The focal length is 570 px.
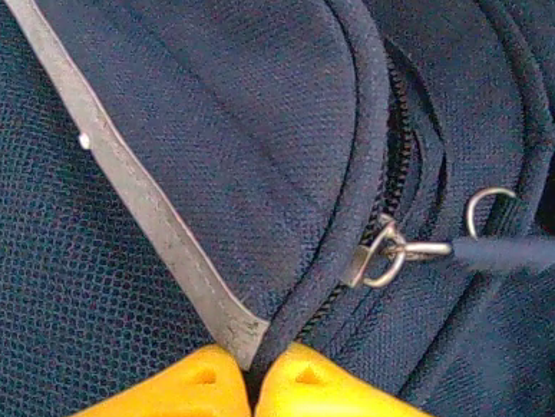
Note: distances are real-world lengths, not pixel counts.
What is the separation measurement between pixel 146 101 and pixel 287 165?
0.113 feet

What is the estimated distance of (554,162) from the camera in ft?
0.44

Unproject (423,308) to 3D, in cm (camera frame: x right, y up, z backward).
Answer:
(3.0, -2.1, -12.0)

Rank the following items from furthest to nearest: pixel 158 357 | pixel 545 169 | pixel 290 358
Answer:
1. pixel 545 169
2. pixel 158 357
3. pixel 290 358

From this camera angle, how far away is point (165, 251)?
0.10m

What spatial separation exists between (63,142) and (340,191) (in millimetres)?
71

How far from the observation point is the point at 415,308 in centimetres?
11.8

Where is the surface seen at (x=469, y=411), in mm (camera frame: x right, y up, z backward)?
(47, -50, -144)

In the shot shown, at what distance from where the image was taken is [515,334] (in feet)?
0.48

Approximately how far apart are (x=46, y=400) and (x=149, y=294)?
3.1cm

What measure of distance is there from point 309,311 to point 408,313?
3.5cm

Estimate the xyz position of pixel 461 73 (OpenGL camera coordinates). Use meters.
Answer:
(0.042, 0.031, -0.130)

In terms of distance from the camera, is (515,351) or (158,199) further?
(515,351)

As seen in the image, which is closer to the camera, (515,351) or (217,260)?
(217,260)

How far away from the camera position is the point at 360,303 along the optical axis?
11.0 cm

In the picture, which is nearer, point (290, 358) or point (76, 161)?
point (290, 358)

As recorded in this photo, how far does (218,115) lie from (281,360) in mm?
45

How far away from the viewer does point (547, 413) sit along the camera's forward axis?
0.487 feet

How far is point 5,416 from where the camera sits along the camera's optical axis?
11.7cm

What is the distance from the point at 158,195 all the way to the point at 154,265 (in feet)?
0.06

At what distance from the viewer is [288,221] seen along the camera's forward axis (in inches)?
3.62

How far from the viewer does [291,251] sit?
90 millimetres

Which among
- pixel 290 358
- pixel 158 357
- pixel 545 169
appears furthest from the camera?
pixel 545 169
